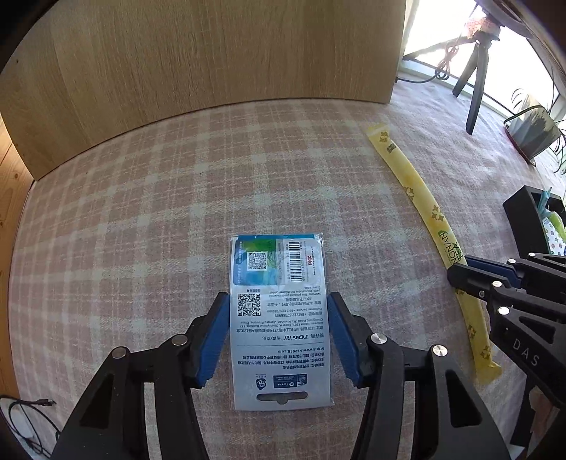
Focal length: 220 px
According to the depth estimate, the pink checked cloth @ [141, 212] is 14.8cm from the camera.
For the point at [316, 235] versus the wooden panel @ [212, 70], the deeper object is the wooden panel @ [212, 70].
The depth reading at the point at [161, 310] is 12.1cm.
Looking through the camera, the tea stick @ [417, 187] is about 14.7cm away.
